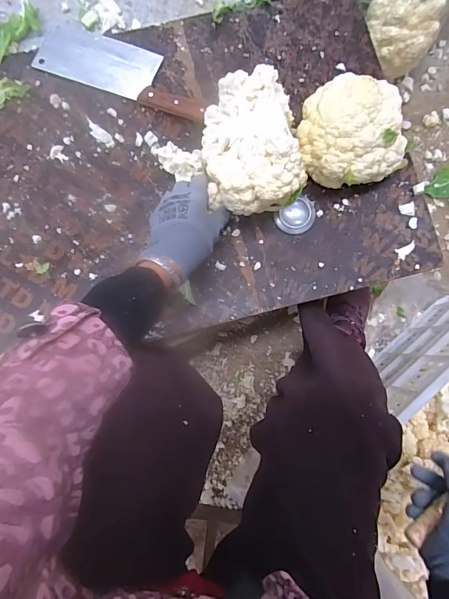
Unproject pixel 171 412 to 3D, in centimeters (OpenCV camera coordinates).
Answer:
(-4.8, 10.3, 34.2)

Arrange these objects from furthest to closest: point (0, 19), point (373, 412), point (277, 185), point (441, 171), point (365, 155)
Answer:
point (441, 171) > point (0, 19) > point (365, 155) > point (277, 185) > point (373, 412)

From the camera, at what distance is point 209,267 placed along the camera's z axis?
57.1cm

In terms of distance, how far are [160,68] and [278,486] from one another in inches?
25.30

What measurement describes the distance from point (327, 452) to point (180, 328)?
0.919 feet

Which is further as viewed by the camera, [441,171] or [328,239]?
[441,171]

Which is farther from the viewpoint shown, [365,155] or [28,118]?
[28,118]

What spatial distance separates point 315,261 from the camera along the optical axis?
0.581 m

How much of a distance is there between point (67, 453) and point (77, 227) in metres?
0.385

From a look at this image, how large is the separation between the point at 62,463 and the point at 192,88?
58.3 cm

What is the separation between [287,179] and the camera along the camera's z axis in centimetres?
46.5

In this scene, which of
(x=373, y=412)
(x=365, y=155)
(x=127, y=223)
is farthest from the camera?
(x=127, y=223)

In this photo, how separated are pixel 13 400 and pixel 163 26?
645mm

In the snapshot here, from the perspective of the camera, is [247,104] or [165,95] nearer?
[247,104]

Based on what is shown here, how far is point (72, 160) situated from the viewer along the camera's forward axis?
59.4 centimetres

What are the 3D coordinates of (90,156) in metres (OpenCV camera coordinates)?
(-0.214, -0.228, 0.595)

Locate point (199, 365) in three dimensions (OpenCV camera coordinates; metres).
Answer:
(-0.058, 0.154, 0.866)

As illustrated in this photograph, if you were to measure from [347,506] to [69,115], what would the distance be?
660 mm

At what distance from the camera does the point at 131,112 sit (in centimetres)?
60.8

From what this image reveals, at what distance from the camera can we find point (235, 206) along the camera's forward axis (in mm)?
515

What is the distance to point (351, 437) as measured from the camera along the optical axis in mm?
350

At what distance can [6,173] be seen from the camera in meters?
0.589

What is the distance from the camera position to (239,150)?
20.10 inches
